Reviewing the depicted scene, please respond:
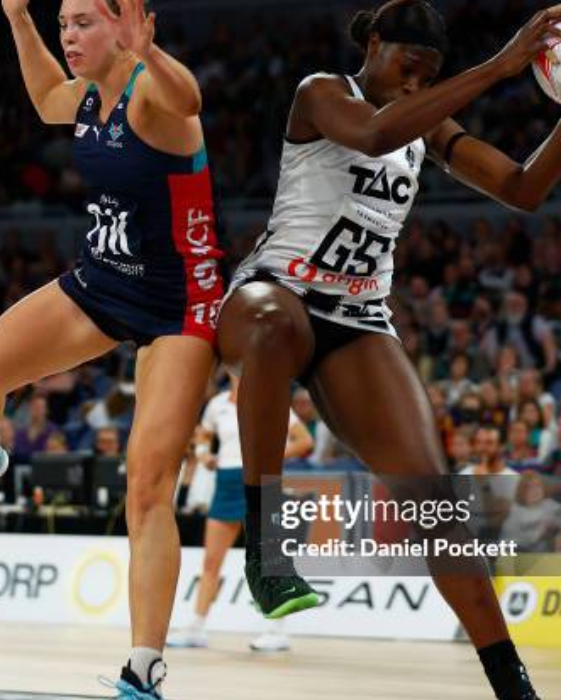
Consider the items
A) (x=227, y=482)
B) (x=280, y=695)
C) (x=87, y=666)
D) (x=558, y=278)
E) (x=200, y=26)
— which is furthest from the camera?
(x=200, y=26)

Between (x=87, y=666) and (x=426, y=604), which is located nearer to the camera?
(x=87, y=666)

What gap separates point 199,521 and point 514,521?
281 cm

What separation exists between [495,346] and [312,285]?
11895 millimetres

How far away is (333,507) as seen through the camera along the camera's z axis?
560 inches

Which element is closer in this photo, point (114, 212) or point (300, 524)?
point (114, 212)

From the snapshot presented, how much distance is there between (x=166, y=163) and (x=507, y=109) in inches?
613

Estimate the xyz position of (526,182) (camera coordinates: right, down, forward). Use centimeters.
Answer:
(79, -54, 606)

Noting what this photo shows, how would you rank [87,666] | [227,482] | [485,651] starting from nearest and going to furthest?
1. [485,651]
2. [87,666]
3. [227,482]

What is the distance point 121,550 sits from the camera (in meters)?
15.2

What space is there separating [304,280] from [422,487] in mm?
800

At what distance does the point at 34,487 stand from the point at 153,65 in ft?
34.6

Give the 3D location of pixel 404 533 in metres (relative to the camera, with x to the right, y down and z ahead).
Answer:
(0.92, 1.36, 13.95)

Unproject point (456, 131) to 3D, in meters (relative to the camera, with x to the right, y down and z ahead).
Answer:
(0.59, -0.73, 6.29)

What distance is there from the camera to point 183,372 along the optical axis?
6389 mm

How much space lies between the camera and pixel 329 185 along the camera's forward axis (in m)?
6.08

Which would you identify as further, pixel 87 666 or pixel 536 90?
pixel 536 90

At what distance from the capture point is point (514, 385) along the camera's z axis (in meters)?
16.4

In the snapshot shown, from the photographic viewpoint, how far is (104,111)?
6.53m

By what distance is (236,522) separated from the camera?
13341mm

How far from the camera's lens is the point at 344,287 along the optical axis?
19.9 feet

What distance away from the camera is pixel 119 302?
21.1 feet

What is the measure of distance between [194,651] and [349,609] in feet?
6.72
